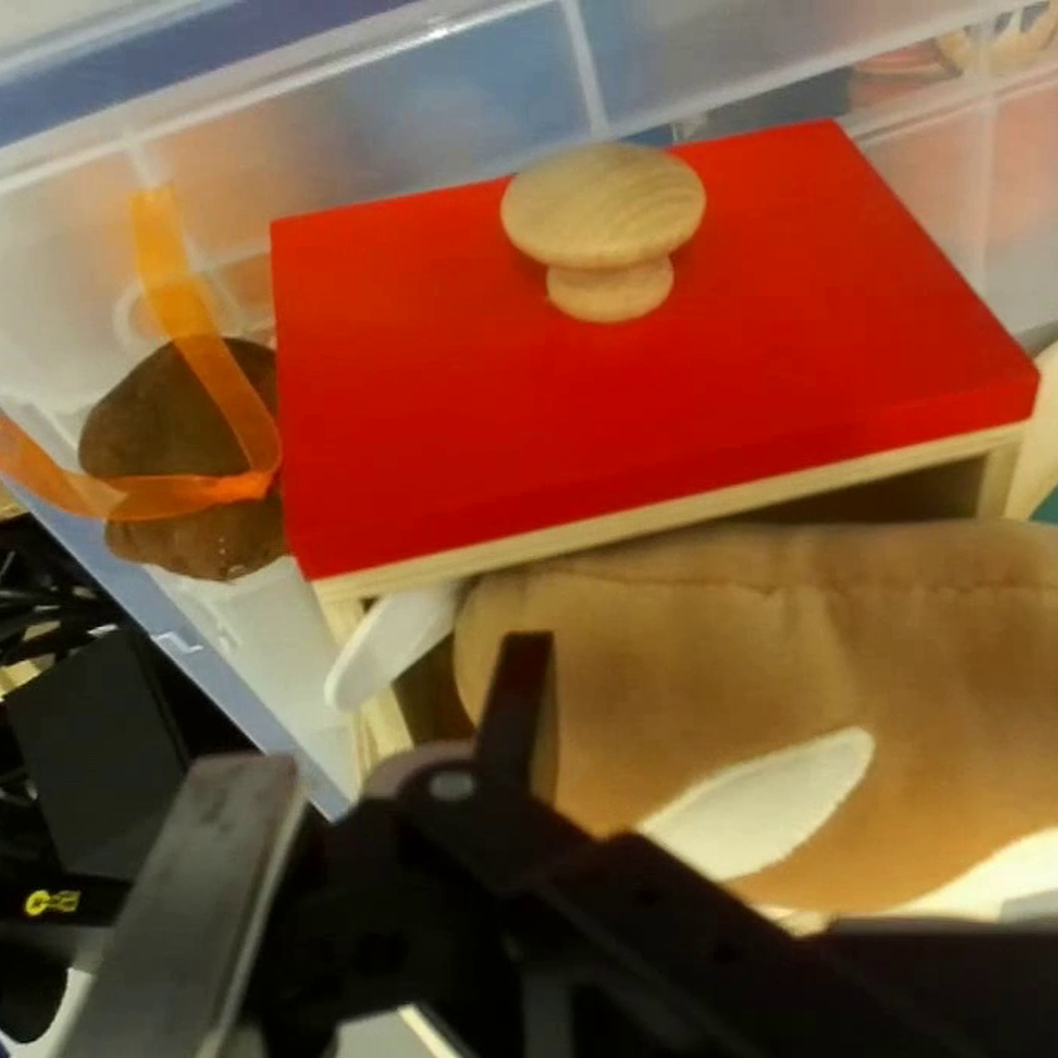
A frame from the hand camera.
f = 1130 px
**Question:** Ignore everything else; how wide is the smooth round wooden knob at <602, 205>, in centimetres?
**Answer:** 2.9 centimetres.

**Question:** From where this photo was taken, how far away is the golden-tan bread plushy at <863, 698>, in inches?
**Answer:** 6.2 inches.

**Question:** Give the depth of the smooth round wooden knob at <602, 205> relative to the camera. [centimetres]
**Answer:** 17.8 centimetres.

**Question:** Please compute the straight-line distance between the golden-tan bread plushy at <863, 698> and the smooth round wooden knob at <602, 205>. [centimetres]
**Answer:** 8.6 centimetres.

